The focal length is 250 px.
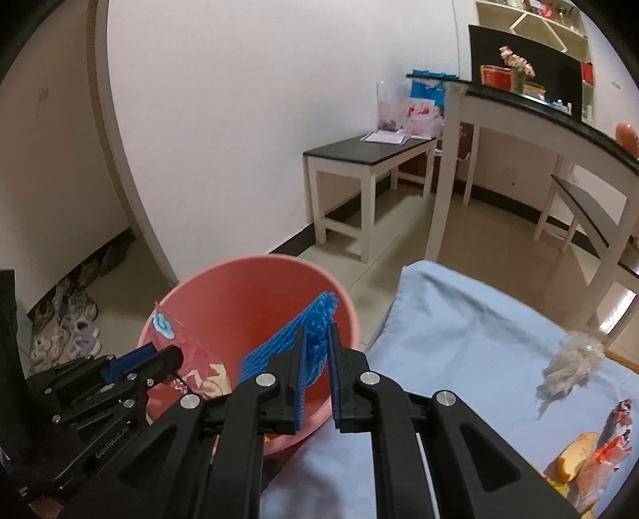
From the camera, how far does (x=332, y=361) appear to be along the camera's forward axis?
3.57 inches

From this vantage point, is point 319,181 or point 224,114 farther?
point 319,181

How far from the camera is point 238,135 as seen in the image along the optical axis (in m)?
0.660

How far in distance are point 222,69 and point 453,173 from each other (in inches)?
28.81

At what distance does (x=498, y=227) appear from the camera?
1217 millimetres

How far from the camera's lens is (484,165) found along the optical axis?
1.319 meters

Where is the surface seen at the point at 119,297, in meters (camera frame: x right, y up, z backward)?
(-1.075, -0.139, -1.003)

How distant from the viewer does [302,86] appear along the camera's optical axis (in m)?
0.747

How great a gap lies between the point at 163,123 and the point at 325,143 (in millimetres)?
711

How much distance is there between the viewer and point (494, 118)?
39.1 centimetres

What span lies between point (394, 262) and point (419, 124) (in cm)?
88.1

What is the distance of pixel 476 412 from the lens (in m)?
0.154

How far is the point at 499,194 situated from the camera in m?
1.342

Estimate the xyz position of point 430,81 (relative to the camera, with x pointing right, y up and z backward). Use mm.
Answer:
(237, 402, -362)

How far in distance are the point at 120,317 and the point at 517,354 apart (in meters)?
1.384

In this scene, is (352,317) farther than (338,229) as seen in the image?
No

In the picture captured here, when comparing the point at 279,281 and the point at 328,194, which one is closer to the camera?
the point at 279,281
